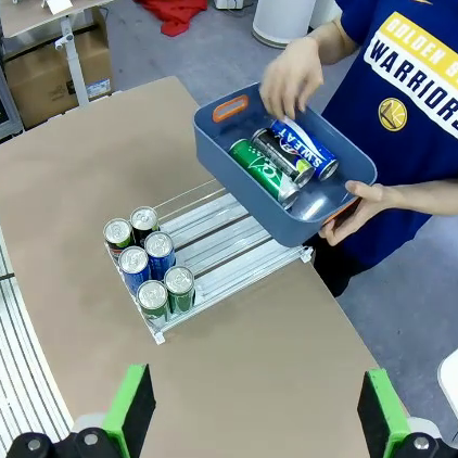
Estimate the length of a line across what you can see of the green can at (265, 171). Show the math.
True size ≈ 14.2 cm
Endpoints: (235, 142), (294, 200)
Size in the image = sqrt((294 - 235)^2 + (200 - 142)^2) = 83 px
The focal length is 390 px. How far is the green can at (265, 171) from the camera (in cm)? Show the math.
Depth = focal length * true size / size in the image = 390 * 14.2 / 83 = 66.7 cm
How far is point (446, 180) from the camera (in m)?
0.669
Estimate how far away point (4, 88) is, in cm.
152.4
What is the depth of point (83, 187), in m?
0.863
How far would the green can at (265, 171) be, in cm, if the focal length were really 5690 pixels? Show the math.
Depth = focal length * true size / size in the image = 5690 * 14.2 / 83 = 973.5 cm
